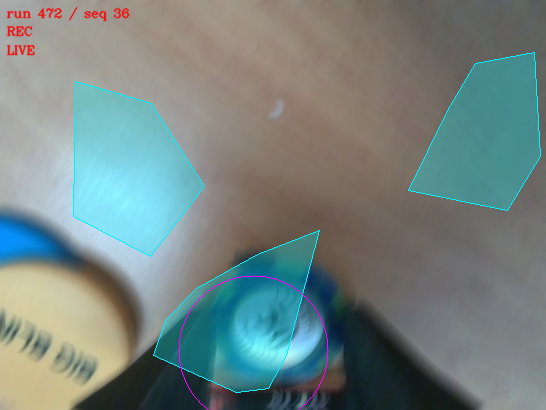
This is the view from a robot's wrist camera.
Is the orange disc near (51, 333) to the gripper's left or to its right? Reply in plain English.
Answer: To line up with the orange disc near (51, 333), the gripper must shift left.
